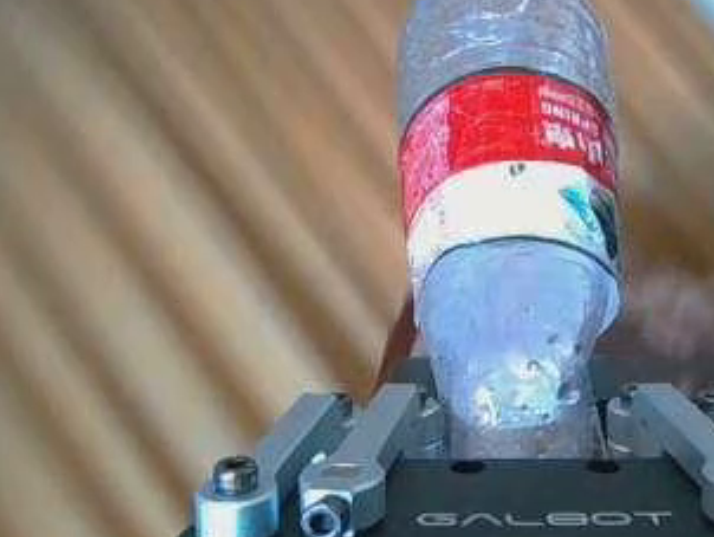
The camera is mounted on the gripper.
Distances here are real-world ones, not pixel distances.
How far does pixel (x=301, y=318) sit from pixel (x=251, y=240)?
0.16 metres.
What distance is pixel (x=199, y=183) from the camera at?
1.63 metres.
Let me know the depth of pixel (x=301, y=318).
1.60 metres.
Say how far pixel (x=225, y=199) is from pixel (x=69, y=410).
0.42 metres.
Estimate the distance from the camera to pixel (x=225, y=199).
1.64 metres.
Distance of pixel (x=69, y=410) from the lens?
1.47 metres.
